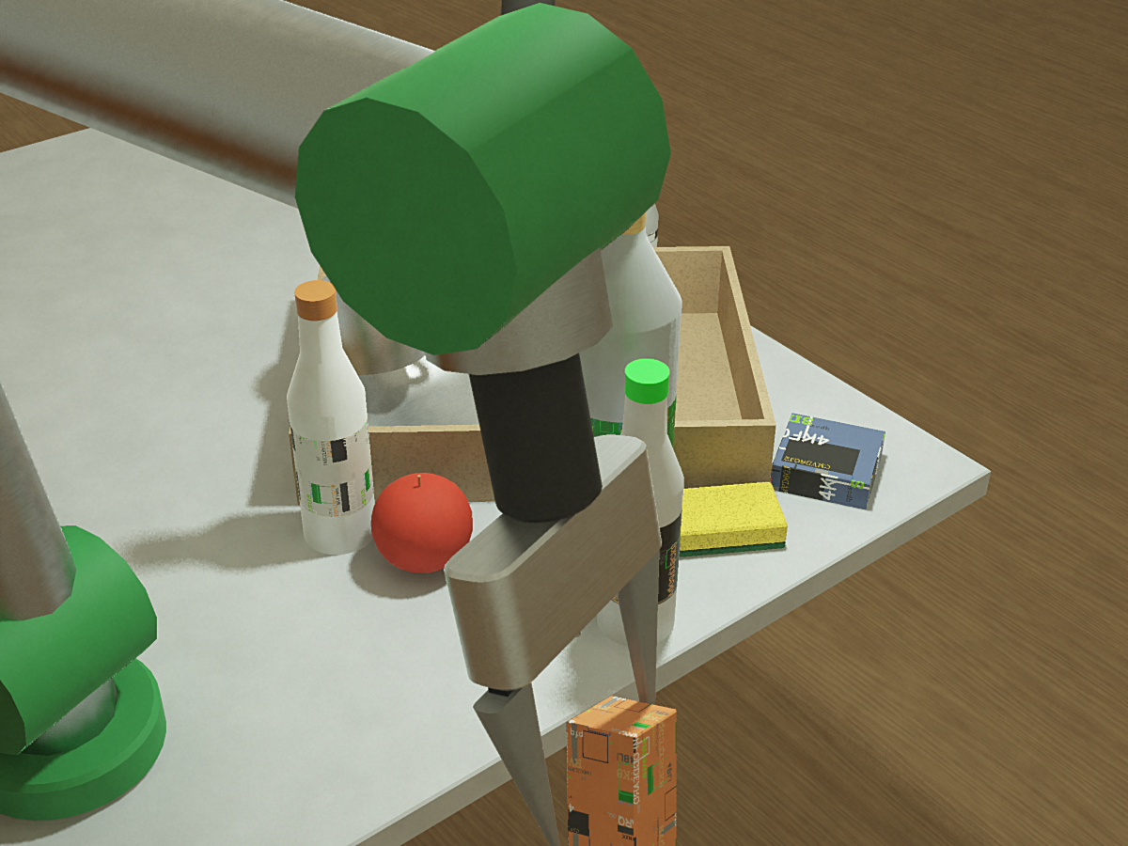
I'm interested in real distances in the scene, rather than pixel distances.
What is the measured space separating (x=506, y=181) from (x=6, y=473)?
503mm

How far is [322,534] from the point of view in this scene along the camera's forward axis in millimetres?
1207

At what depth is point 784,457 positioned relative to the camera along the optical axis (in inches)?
50.42

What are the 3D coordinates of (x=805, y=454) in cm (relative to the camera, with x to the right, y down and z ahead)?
(20.6, 2.7, 128.4)

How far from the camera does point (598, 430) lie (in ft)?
3.650

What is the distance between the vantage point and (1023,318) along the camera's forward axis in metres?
2.807

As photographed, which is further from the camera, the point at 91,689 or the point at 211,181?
the point at 211,181

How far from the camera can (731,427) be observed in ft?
4.063

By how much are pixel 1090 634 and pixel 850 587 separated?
0.340 metres

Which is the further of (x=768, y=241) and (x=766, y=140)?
(x=766, y=140)

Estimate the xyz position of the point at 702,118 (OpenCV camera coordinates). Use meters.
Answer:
(0.324, -0.711, 3.511)

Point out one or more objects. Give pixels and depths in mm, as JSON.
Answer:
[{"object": "box", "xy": [827, 461], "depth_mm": 1277}]

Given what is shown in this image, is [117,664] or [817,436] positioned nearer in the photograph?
[117,664]

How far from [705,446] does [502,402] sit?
64.6 cm

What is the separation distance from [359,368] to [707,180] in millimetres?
2059

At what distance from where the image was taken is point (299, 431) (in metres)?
1.154

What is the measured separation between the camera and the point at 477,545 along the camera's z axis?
634 mm

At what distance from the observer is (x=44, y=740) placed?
991 millimetres
